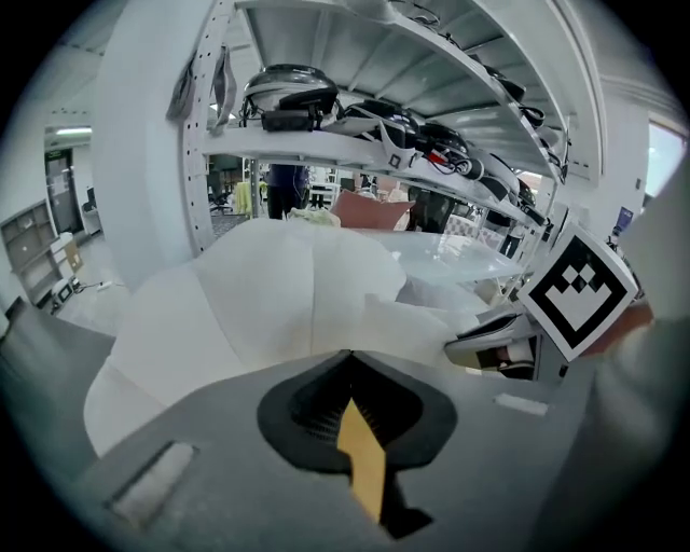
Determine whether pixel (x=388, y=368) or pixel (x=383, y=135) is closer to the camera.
pixel (x=388, y=368)
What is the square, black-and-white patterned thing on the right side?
A printed visual marker
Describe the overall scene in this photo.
A wide, round fisheye view shows an indoor room with a white metal rack holding dark, rounded devices and cables. A large, puffy white object sits below the shelf, and a black-and-white patterned marker is on the right. More furniture and equipment can be seen in the background.
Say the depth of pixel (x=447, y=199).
108.9 cm
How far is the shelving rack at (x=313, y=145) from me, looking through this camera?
29.1 cm
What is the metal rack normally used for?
It is used for storing things on its shelves.
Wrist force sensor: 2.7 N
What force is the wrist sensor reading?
The wrist force sensor reads 2.7 N.
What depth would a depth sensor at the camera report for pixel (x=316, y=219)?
77.5 cm
